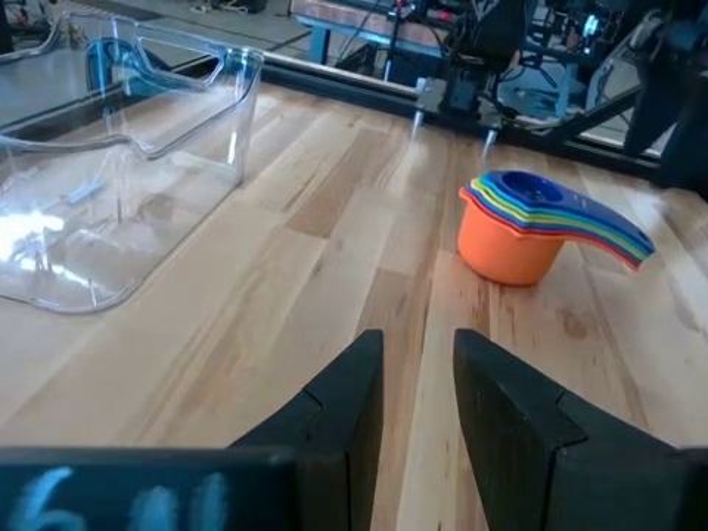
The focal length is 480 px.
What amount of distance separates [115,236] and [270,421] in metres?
0.324

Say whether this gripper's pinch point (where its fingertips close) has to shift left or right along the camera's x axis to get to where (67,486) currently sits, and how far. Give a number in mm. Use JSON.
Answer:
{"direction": "left", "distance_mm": 38}

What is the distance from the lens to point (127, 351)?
0.263m

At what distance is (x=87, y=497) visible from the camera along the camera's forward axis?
37 mm

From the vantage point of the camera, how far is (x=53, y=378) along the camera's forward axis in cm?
24.3

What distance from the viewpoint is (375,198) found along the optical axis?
1.532 feet

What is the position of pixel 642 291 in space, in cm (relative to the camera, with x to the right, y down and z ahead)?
(25.5, 2.3, 40.6)

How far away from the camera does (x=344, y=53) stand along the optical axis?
1951mm

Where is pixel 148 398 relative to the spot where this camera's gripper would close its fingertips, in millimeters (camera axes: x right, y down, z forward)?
(-118, 46, 133)

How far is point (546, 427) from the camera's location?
62 mm

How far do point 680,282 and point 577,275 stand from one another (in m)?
0.113

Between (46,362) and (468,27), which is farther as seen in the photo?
(468,27)

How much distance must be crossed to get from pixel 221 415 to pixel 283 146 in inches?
14.14

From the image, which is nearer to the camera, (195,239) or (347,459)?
(347,459)

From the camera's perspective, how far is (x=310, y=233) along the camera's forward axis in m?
0.394

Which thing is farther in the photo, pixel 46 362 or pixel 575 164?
pixel 575 164

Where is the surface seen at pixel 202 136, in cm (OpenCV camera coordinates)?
(-11.1, -9.5, 35.9)

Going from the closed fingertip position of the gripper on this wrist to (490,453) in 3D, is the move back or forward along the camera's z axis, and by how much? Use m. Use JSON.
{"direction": "back", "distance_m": 0.028}

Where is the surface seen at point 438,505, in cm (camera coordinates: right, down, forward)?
(3.9, 11.1, 21.7)

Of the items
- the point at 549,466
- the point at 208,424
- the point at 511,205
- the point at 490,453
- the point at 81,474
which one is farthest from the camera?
the point at 511,205

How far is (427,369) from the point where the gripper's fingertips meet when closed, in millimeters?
187

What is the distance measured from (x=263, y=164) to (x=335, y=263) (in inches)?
6.97

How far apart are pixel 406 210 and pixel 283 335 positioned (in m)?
0.212

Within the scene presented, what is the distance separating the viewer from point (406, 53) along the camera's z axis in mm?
1710

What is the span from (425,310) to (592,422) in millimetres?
273

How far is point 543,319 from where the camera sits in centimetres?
34.9

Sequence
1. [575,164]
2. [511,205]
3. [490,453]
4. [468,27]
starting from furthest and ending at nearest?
[575,164] → [468,27] → [511,205] → [490,453]
